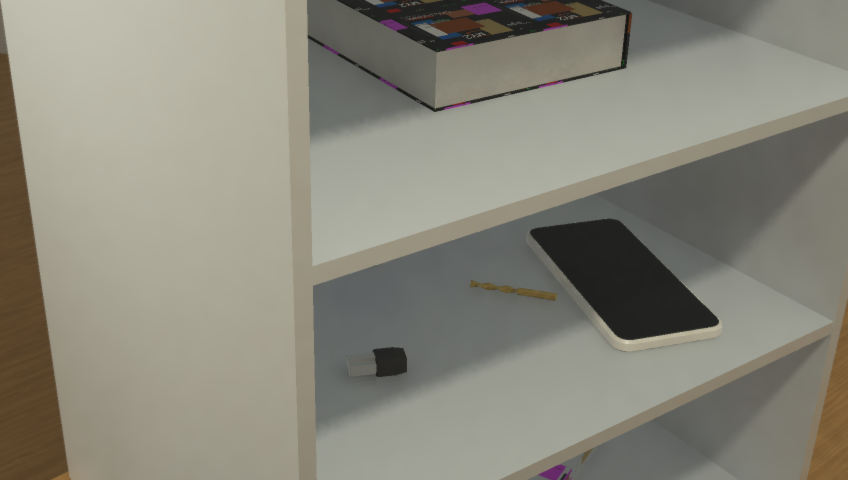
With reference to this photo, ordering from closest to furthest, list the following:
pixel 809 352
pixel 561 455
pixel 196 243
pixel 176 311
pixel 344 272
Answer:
pixel 344 272 → pixel 196 243 → pixel 176 311 → pixel 561 455 → pixel 809 352

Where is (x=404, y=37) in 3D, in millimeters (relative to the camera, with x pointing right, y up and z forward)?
(-10, 104, 612)

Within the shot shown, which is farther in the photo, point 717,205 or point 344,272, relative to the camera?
point 717,205

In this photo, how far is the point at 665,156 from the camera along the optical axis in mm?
564

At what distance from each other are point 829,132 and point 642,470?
0.278 m

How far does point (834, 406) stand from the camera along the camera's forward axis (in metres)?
0.928

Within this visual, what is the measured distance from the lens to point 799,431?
2.535 ft

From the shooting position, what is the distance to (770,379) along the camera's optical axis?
0.781 m

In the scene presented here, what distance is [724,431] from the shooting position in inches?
32.65

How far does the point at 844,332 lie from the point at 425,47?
584 mm

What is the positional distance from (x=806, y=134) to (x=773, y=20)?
0.070 m

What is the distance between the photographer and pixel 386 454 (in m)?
0.603

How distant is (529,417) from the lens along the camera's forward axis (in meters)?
0.633

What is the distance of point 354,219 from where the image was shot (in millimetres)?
496

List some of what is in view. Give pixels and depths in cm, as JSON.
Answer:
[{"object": "plug", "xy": [378, 362], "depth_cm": 65.6}]

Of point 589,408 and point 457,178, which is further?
point 589,408

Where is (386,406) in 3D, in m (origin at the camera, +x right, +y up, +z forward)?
(-0.020, -0.089, 0.639)

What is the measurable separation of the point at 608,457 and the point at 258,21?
51.9cm
